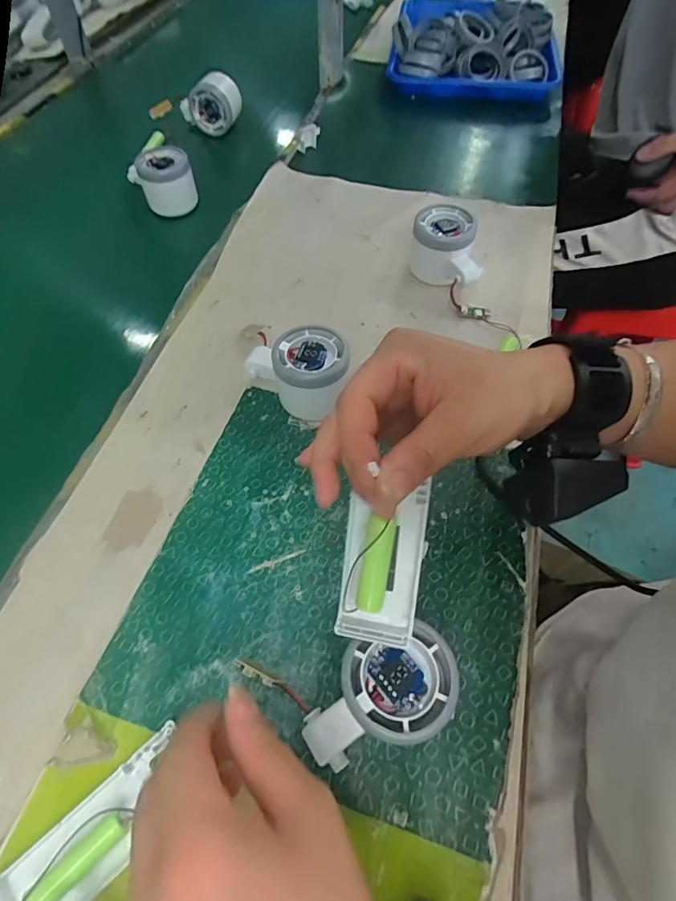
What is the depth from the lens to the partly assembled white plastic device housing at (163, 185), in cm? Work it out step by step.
Opposite edges: (166, 144), (166, 218)
Actual size across the line of sight ~ 8.6 cm
Size in the image = 218 - 144 = 74 px
Focal length ~ 460 px
Distance = focal length * actual size / size in the image = 460 * 8.6 / 74 = 53.5 cm
